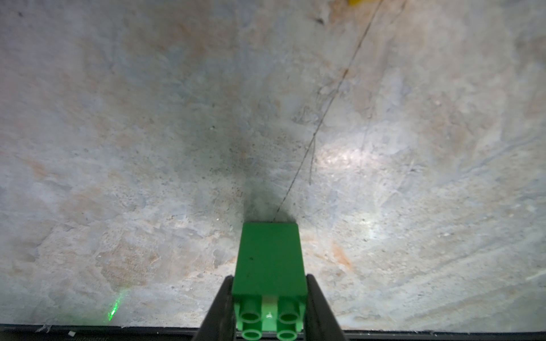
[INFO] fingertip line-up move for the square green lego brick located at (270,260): 0.000 m right / 0.012 m up
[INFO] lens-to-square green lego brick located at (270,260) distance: 0.092 m
